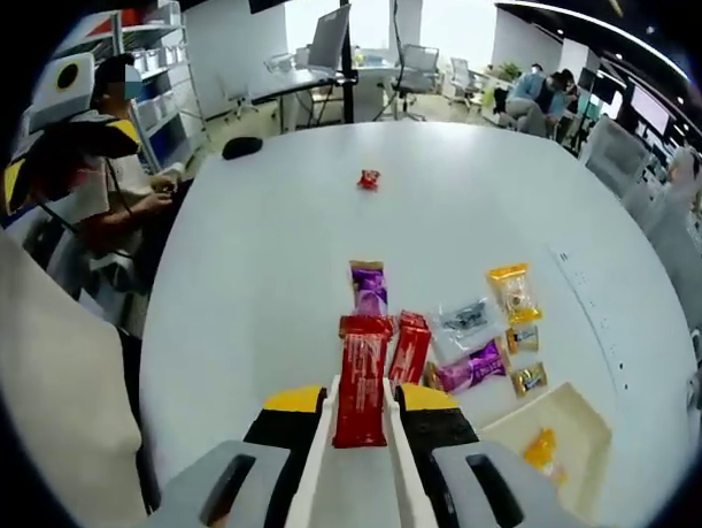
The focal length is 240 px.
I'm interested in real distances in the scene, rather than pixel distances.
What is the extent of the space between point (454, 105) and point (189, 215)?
4.329 metres

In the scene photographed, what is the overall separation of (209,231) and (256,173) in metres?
0.153

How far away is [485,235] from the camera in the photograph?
0.290m

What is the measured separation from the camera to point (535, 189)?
1.212 feet

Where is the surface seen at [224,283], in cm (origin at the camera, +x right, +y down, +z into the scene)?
(-14.8, 2.2, 25.8)

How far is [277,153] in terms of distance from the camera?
44.9 cm

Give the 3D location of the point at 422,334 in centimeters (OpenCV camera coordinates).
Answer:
(6.2, 6.1, 20.1)

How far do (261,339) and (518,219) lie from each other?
0.390 meters

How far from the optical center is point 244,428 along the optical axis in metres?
0.163

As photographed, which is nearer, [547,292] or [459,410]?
[459,410]

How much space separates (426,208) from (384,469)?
1.022 ft

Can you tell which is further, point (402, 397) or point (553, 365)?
point (553, 365)

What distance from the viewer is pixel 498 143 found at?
49.6 cm

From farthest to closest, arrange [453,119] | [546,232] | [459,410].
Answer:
[453,119] > [546,232] > [459,410]

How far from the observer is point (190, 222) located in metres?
0.333

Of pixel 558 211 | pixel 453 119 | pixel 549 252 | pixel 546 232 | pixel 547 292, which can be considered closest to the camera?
pixel 547 292

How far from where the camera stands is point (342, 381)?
129mm

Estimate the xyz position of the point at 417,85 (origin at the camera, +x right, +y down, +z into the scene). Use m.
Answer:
(0.647, -1.807, 1.907)

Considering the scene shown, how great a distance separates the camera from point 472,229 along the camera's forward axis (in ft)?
0.973

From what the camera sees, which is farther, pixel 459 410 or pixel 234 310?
pixel 234 310

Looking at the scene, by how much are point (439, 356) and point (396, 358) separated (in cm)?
3.8

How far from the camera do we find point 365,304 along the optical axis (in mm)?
216

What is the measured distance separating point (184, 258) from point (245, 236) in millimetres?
100
